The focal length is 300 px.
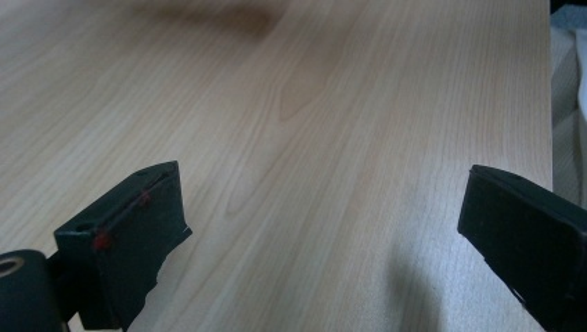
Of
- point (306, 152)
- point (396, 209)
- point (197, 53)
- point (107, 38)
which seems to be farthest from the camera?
point (107, 38)

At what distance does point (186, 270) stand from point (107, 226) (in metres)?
0.069

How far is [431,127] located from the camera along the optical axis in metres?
0.152

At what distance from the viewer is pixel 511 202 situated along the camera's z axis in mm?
71

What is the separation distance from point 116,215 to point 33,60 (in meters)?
0.228

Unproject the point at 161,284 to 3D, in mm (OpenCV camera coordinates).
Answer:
(-53, 47, 120)

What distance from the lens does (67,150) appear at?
0.164 metres

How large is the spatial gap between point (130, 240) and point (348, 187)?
0.093 meters

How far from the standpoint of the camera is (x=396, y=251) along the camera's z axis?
0.120 meters

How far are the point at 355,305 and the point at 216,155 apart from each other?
94mm

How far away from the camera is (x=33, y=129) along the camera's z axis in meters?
0.175

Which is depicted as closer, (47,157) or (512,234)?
(512,234)

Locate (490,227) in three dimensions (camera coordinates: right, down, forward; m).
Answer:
(0.052, 0.016, 0.079)

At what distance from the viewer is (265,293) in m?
0.115

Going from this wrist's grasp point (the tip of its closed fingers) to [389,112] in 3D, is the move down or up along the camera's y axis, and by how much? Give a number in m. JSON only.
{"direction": "up", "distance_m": 0.036}

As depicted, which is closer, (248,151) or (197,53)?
(248,151)

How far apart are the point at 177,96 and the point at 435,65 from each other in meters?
0.154

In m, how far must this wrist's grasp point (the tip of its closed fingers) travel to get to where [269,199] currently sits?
0.032

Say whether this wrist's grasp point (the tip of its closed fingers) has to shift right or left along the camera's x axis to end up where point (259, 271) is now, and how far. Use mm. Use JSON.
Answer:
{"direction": "left", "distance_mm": 23}

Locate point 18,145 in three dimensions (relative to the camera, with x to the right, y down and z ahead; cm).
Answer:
(-15.6, -1.2, 16.9)

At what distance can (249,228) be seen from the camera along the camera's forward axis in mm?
130

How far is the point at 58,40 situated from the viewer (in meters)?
0.226

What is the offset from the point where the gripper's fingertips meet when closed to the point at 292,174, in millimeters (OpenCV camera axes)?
(-10, -3, 30)

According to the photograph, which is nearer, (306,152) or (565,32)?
(306,152)

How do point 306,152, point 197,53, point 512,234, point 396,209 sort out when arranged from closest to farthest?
point 512,234 → point 396,209 → point 306,152 → point 197,53

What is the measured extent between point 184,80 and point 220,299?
0.437 feet

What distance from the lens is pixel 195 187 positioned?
0.144 meters
